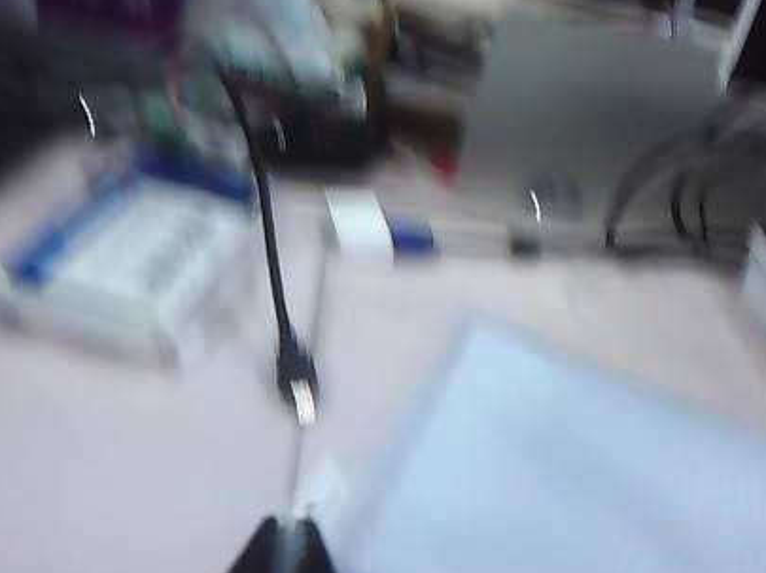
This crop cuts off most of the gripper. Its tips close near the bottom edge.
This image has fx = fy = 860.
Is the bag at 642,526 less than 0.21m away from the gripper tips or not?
no

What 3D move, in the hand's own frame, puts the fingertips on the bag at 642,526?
right 0.138m, down 0.260m and forward 0.227m

